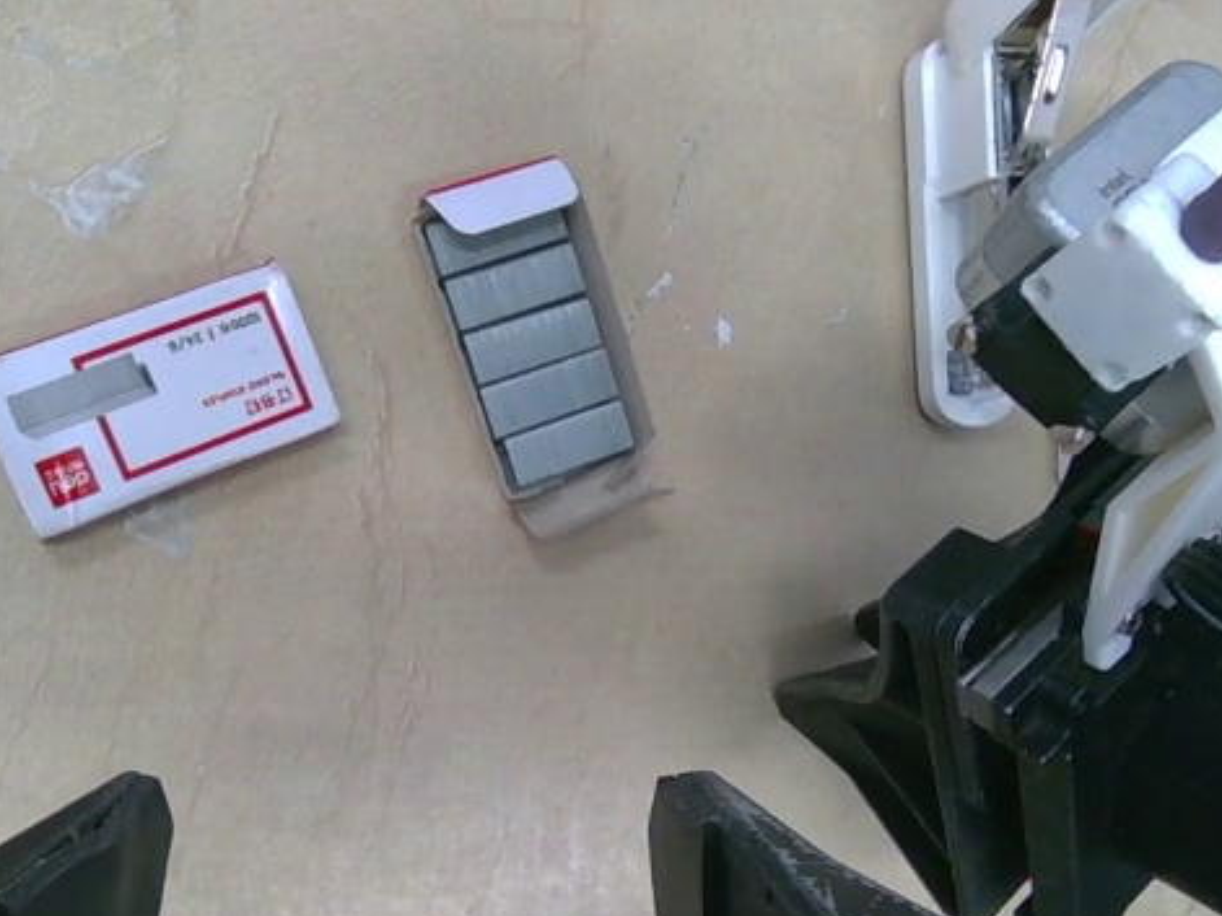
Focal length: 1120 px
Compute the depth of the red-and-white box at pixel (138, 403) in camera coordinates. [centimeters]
22.9 centimeters, roughly.
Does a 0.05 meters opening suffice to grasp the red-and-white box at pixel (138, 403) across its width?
Yep
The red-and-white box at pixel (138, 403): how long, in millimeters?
close to 67 millimeters
